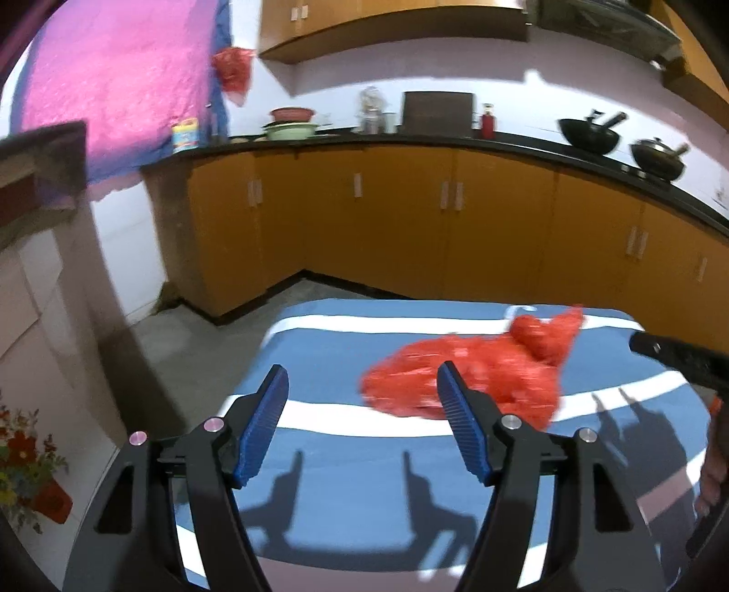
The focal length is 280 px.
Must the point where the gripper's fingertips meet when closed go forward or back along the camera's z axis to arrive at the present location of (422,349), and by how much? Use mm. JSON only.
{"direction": "forward", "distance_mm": 83}

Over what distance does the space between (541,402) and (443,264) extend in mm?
1001

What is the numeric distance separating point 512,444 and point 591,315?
0.40 meters

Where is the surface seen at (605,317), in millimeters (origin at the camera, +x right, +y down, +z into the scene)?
(370, 33, 310)

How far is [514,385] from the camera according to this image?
163mm

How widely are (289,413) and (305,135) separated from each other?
69.59 inches

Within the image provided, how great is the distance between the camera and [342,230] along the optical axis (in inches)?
50.95

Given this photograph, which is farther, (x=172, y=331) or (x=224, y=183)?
(x=172, y=331)

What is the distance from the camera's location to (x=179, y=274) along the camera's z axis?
3.927ft

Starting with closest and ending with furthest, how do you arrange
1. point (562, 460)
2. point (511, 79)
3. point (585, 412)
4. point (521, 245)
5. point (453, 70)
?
point (562, 460) → point (585, 412) → point (521, 245) → point (511, 79) → point (453, 70)

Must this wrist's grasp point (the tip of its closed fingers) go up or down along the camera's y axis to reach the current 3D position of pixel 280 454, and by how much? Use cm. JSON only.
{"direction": "down", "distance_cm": 8.0}

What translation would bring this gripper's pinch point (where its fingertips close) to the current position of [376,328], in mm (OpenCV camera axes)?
(14, 2, 186)

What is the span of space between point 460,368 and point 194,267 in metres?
1.21

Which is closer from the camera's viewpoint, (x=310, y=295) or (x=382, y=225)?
(x=382, y=225)

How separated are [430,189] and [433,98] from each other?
74.4 cm

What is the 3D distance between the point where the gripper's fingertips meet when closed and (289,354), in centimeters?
16.4

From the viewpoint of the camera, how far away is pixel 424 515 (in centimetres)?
13.4

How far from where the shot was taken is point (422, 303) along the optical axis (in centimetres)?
36.3

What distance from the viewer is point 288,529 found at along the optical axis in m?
0.12

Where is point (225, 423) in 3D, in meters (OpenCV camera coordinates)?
(-0.041, 0.038, 0.071)

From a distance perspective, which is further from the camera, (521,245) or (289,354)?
(521,245)

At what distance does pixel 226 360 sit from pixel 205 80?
152.9cm

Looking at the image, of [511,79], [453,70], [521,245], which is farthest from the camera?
[453,70]

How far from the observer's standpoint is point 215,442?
0.207 ft

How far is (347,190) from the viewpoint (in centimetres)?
118.6

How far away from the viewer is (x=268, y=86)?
4.835 feet

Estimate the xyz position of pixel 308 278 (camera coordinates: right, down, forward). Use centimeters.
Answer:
(-32.7, -10.5, 162.4)
